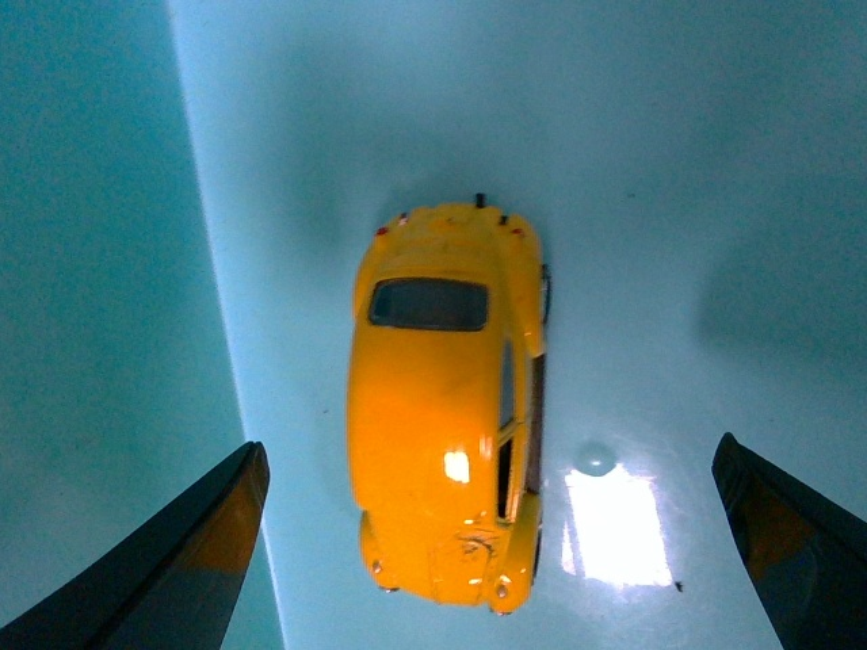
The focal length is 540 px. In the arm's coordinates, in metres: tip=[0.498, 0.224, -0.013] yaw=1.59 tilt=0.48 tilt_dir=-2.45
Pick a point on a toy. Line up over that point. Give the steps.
Toy: pixel (446, 398)
Going straight down, the gripper lands at: (480, 445)
Gap right in the image ≈ -0.007 m
Gap up in the image ≈ 0.008 m
Image right, in the arm's axes = (cos(yaw), sin(yaw)) = (cos(1.59), sin(1.59)) = (-0.019, 1.000)
Image up, in the arm's axes = (-sin(yaw), cos(yaw)) = (-1.000, -0.019)
Move = gap right × image right + gap up × image up = -0.007 × (-0.019, 1.000) + 0.008 × (-1.000, -0.019) = (-0.008, -0.007) m
Goal = tip + move = (0.498, 0.224) + (-0.008, -0.007) = (0.490, 0.217) m
Length of the move = √((-0.008)² + (-0.007)²) = 0.011 m
Already lined up (within 0.02 m)? 0.011 < 0.02, so yes
